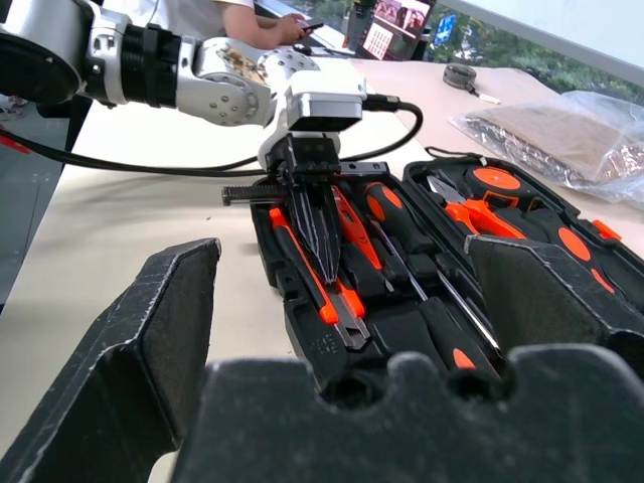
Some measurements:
Of the spot at (144, 275) and the spot at (27, 266), the lower depth value goes to the spot at (144, 275).
Along the viewing axis, the spot at (298, 242) lies beyond the spot at (318, 328) by 47 mm.
The spot at (298, 177) appears at a camera distance of 276 mm.
Looking through the camera, the spot at (84, 266) is about 273 mm away.
The range from the camera to the spot at (292, 281) is 256 mm.
